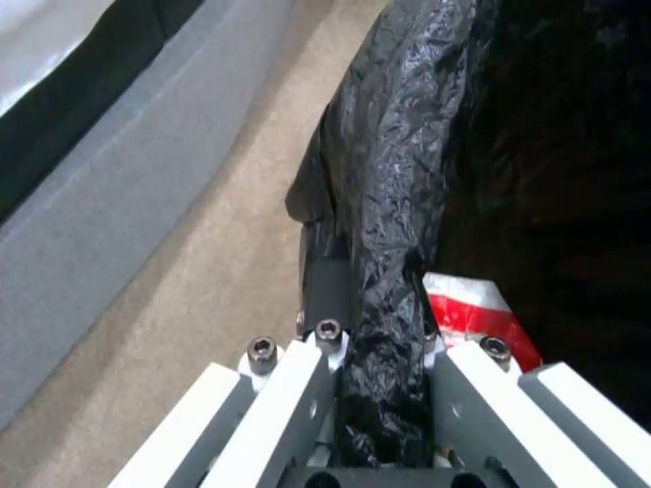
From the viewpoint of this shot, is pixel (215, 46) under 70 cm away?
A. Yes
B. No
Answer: A. Yes
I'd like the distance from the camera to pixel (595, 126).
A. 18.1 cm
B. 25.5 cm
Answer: A. 18.1 cm
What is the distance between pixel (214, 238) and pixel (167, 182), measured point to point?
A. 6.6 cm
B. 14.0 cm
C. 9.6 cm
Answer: C. 9.6 cm
